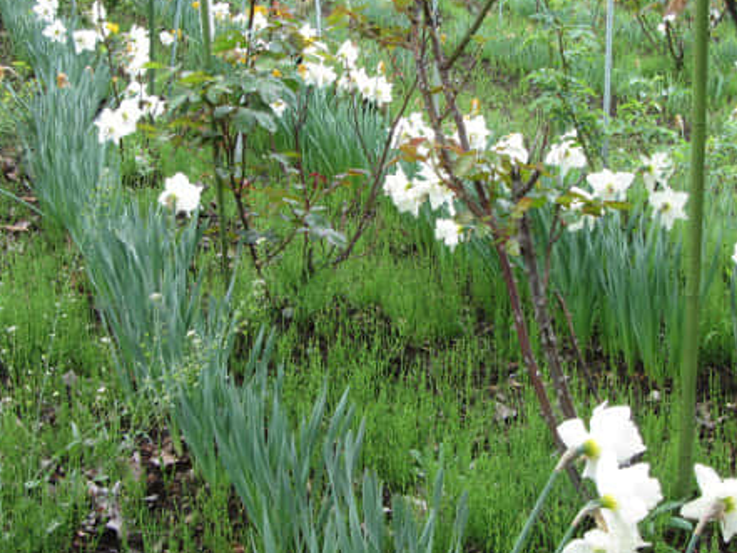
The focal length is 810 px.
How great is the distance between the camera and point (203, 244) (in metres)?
3.52

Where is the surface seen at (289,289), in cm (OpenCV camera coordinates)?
(-27, 5, 289)

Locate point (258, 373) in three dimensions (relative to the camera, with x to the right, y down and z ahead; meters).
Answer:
(-0.26, 0.23, 1.97)

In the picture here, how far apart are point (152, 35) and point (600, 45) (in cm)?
377

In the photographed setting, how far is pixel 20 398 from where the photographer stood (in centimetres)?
234

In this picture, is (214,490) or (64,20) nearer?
(214,490)

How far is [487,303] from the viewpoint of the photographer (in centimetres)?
280

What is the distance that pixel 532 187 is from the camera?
1924 millimetres

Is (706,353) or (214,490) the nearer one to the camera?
(214,490)

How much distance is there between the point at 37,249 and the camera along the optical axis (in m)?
3.30

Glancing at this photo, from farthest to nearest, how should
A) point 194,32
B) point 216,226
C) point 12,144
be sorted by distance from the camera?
point 194,32
point 12,144
point 216,226

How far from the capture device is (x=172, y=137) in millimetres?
2660

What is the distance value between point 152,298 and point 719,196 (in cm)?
238

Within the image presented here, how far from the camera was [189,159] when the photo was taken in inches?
158

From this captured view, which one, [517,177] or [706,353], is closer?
[517,177]

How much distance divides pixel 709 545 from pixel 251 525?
3.32ft

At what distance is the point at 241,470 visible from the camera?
1.77 metres

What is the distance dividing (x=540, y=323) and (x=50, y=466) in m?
1.21

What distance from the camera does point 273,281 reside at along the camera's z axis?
114 inches

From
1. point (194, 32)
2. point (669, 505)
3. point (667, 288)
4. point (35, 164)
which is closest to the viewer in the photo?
point (669, 505)

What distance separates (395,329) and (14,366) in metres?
1.19

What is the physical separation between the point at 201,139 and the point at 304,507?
1.37m

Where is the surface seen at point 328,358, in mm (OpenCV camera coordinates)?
(-118, 242, 2440)
